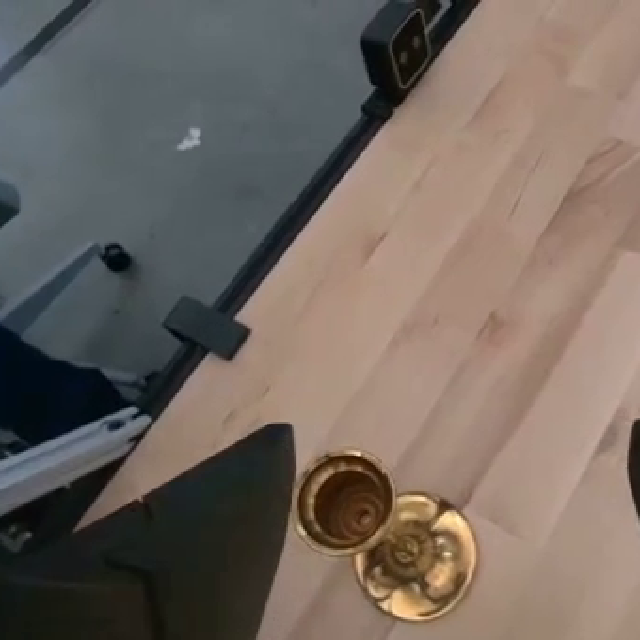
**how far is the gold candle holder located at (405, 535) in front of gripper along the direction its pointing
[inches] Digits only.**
7.0

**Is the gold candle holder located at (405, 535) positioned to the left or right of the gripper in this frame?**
left

